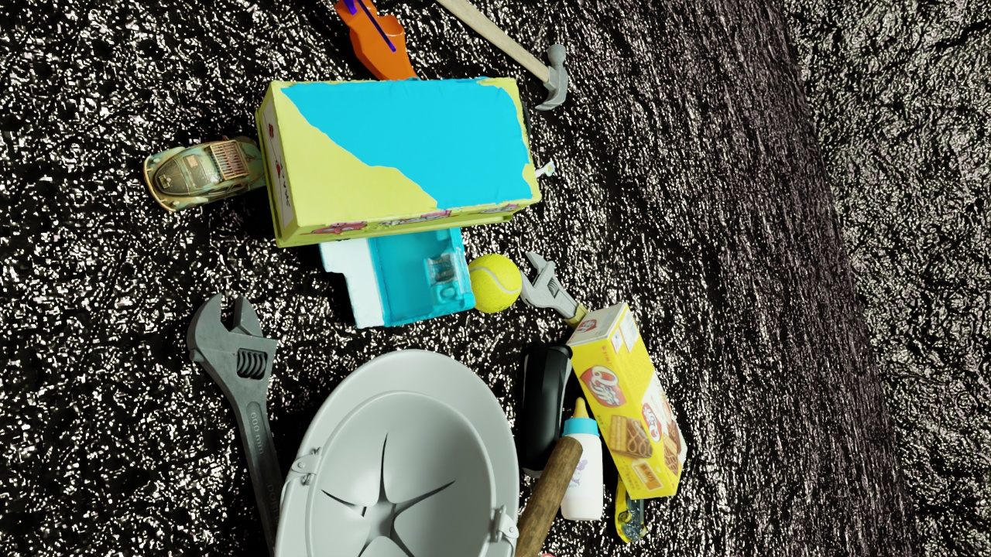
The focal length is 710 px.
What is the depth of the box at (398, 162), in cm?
60.5
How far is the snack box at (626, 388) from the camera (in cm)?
91.6
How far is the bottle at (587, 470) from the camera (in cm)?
86.1
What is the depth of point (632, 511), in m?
0.930
